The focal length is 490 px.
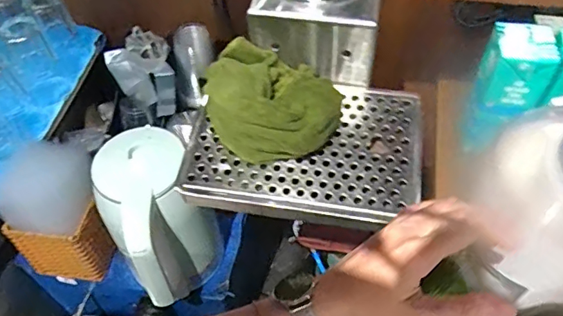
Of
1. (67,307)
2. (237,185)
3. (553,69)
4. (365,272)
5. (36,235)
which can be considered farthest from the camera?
(67,307)

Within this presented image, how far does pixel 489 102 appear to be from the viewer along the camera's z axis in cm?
68.9

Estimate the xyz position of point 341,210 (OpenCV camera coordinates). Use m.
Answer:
(0.057, 0.050, 0.465)

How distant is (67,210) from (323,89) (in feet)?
1.56

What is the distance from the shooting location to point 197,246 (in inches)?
29.14

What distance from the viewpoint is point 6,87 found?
0.79 m

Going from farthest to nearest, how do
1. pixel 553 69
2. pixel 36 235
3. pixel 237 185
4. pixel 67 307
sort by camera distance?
pixel 67 307
pixel 36 235
pixel 553 69
pixel 237 185

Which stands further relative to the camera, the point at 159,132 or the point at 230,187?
the point at 159,132

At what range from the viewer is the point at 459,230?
0.34 metres

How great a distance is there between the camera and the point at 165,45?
894 millimetres

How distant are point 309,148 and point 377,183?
2.97 inches

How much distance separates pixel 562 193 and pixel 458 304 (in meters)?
0.29

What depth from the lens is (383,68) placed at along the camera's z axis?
85.9cm

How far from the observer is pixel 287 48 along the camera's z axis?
51.1cm

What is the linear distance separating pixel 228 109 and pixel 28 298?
2.247 feet

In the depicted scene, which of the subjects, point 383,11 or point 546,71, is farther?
point 383,11

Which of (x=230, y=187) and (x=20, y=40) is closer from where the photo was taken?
(x=230, y=187)

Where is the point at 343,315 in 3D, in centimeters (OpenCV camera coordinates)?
(4.3, 10.8, 33.8)

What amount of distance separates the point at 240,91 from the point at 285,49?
0.08m

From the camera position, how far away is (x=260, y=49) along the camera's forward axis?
0.51 m

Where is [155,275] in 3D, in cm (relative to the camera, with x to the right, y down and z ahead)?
(-18.8, 17.5, 72.9)

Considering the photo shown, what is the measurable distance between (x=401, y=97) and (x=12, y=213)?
0.58m

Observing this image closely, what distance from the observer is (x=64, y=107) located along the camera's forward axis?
884 millimetres
